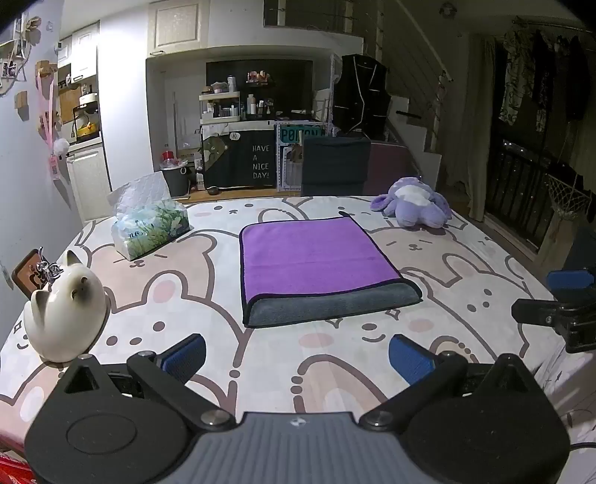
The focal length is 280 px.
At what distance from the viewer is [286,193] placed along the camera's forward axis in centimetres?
227.0

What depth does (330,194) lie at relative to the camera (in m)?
1.478

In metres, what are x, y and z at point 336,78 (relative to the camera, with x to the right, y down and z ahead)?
(0.307, -1.505, 1.766)

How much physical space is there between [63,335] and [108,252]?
32.0 centimetres

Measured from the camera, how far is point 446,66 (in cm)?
177.1

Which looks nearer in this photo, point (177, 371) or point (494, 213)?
point (177, 371)

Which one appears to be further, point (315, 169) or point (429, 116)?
point (429, 116)

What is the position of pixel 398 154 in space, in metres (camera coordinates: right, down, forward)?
(0.803, -0.937, 1.964)

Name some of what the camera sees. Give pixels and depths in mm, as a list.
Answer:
- purple towel (317, 257): 549 mm
- purple plush toy (414, 205): 665 mm
- white cat-shaped ceramic (65, 317): 290 mm
- bunny-print cloth (335, 354): 363 mm
- tissue pack (151, 223): 531 mm

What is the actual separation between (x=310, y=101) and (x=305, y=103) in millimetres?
54

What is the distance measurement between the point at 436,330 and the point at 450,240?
0.355m

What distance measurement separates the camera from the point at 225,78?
6.399 ft

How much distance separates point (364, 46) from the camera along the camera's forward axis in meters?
1.608

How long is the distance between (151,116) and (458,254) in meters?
2.261

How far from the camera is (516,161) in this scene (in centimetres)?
206.7

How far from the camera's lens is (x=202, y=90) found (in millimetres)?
1998

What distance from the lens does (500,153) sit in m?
2.236

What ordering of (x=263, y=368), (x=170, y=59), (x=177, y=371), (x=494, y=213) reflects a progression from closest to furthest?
(x=177, y=371) < (x=263, y=368) < (x=170, y=59) < (x=494, y=213)
